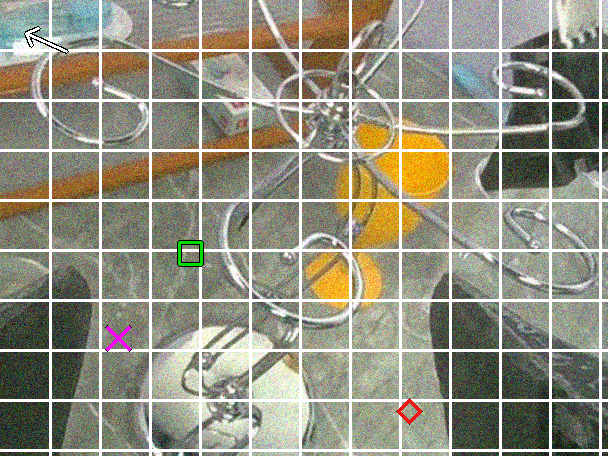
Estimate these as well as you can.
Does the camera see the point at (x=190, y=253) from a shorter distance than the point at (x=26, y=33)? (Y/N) N
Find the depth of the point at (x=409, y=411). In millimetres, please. 591
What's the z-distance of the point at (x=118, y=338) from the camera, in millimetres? 567
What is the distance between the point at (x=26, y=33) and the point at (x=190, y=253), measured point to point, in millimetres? 232
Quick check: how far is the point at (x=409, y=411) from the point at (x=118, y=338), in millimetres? 248
